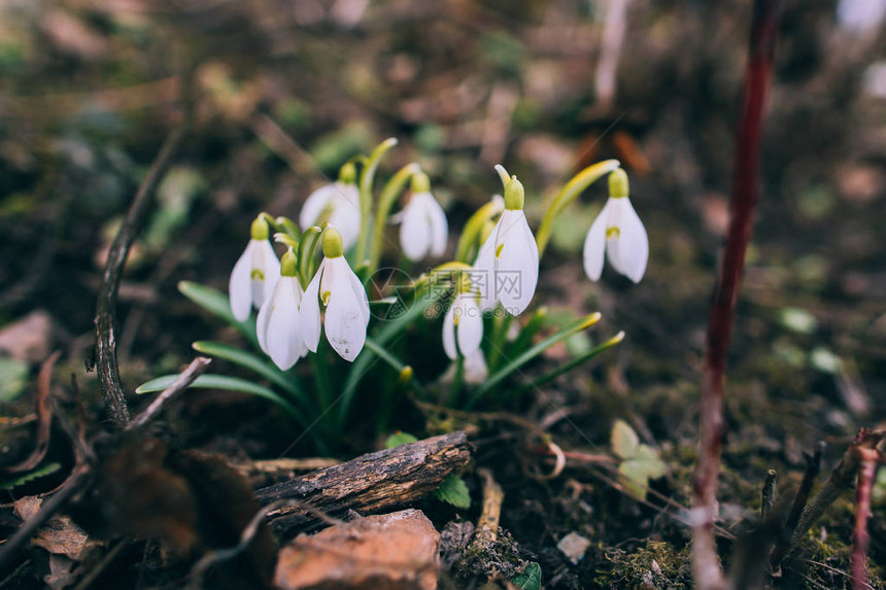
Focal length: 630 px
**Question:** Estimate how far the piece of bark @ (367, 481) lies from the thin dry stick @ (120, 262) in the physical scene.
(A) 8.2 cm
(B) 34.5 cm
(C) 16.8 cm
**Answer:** (A) 8.2 cm

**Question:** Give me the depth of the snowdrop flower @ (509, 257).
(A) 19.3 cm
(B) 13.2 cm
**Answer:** (B) 13.2 cm

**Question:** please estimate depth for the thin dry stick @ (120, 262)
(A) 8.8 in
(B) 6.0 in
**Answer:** (B) 6.0 in

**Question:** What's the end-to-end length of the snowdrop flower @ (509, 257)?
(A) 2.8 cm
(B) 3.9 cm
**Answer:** (A) 2.8 cm

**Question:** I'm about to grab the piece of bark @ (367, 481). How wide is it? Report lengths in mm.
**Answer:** 12 mm.

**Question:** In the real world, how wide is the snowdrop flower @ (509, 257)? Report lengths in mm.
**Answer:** 13 mm.

